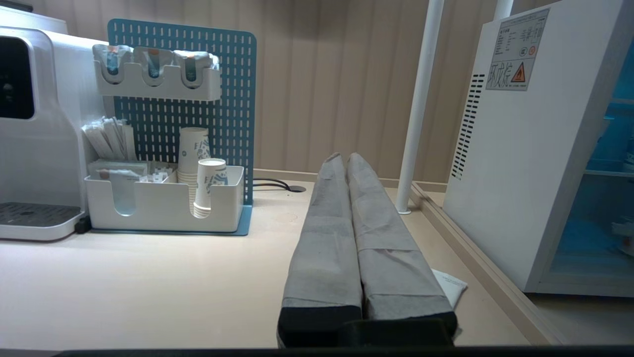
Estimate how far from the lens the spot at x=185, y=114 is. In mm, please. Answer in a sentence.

Looking through the camera, the spot at x=185, y=114 is about 704 mm away.

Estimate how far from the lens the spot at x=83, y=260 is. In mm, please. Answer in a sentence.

Looking through the camera, the spot at x=83, y=260 is about 529 mm away.

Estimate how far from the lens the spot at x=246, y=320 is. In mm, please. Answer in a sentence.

Looking through the camera, the spot at x=246, y=320 is about 431 mm away.

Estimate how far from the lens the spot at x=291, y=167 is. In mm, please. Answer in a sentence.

Looking through the camera, the spot at x=291, y=167 is about 1030 mm away.

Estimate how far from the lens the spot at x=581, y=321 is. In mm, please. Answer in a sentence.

Looking through the camera, the spot at x=581, y=321 is about 491 mm away.

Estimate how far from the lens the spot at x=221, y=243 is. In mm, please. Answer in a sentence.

Looking through the camera, the spot at x=221, y=243 is about 618 mm away.

